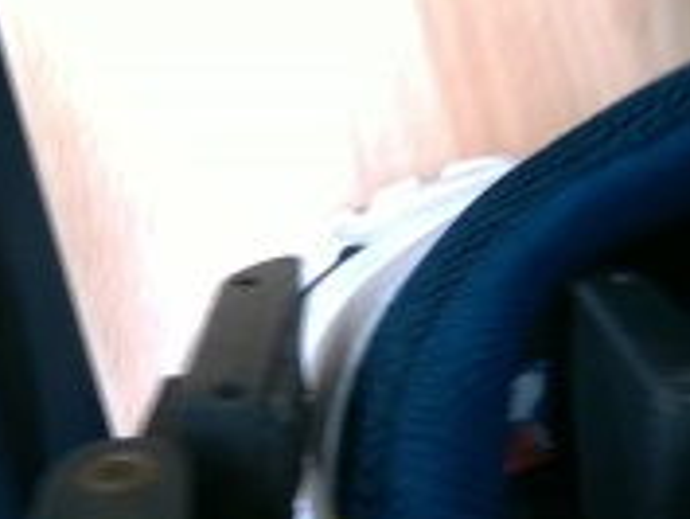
[INFO] depth reading for the surface at [372, 193]: 0.169 metres.
[INFO] depth reading for the surface at [383, 48]: 0.168 metres.
[INFO] depth reading for the surface at [153, 13]: 0.174 metres.
[INFO] depth reading for the surface at [660, 462]: 0.070 metres.
